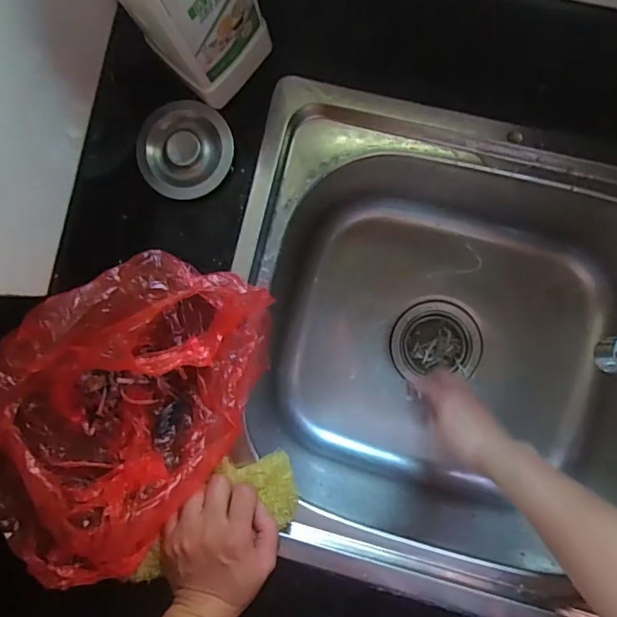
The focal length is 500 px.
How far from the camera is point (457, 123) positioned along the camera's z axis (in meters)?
0.431

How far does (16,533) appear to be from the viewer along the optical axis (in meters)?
0.368

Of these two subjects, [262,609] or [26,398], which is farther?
[262,609]

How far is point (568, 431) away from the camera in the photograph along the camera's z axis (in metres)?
0.597

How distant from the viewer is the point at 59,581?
1.202 feet

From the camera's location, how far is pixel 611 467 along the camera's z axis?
22.57 inches

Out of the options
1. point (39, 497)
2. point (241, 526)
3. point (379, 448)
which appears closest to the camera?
point (39, 497)

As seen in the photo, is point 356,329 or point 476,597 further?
point 356,329

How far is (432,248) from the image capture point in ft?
2.214

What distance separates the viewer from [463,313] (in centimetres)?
61.9

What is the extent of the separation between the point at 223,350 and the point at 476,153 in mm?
276

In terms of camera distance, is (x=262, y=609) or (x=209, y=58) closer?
(x=209, y=58)

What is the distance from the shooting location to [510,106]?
41.9 cm

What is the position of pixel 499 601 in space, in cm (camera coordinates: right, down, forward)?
(16.2, 24.7, 42.9)

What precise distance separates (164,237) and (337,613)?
0.372 m

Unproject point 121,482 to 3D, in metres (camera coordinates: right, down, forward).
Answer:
(-0.149, 0.138, 0.396)

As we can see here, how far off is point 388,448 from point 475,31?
0.463m

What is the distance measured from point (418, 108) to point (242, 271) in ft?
0.682

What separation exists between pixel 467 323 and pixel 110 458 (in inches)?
16.82

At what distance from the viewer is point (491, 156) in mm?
436

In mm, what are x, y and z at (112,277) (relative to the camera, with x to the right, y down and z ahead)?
(-144, -23, 364)

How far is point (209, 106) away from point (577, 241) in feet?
1.392

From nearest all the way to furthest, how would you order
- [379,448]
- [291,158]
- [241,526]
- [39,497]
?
1. [39,497]
2. [241,526]
3. [291,158]
4. [379,448]
